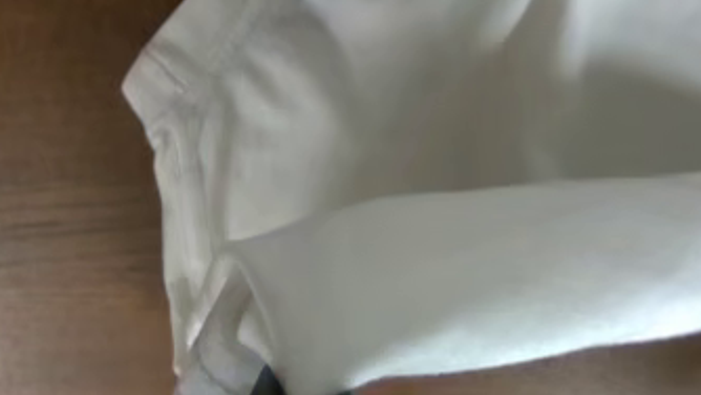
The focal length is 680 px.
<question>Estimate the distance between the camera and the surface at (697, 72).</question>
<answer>approximately 233 mm</answer>
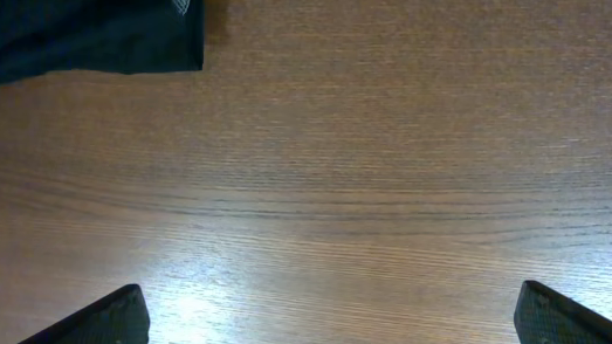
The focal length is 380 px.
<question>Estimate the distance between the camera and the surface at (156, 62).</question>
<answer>approximately 227 mm</answer>
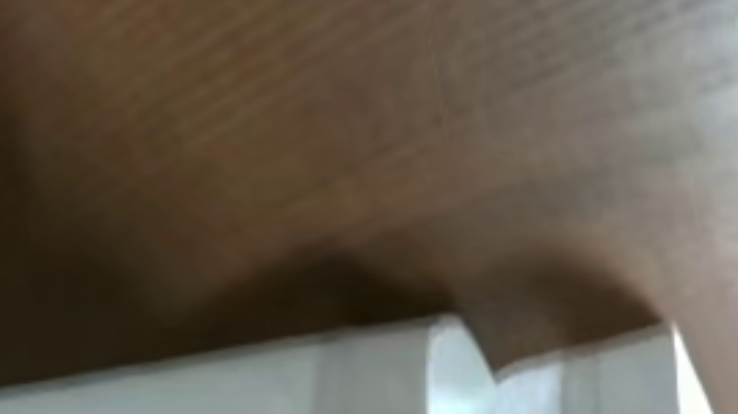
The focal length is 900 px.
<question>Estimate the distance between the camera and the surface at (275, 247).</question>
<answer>approximately 150 mm</answer>
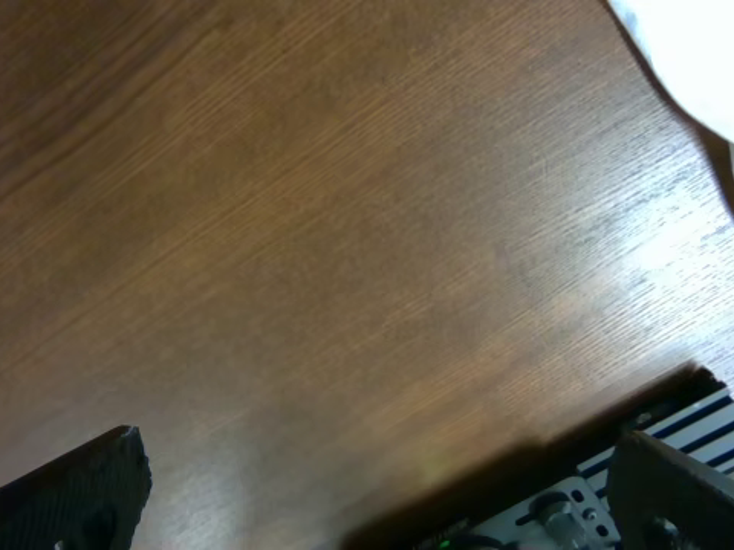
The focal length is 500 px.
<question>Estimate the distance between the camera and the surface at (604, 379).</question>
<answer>approximately 310 mm</answer>
